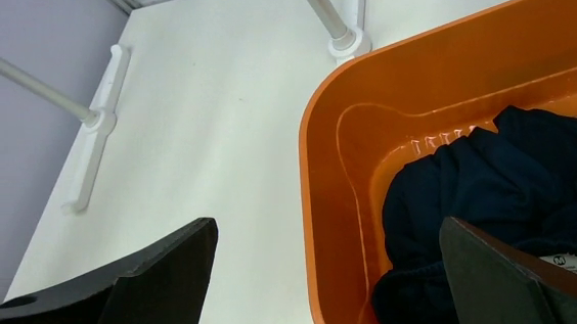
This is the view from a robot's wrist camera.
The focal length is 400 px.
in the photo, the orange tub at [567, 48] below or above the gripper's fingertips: above
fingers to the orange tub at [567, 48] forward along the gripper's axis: 24 cm
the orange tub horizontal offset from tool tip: 22 cm right
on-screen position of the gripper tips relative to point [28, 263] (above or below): above
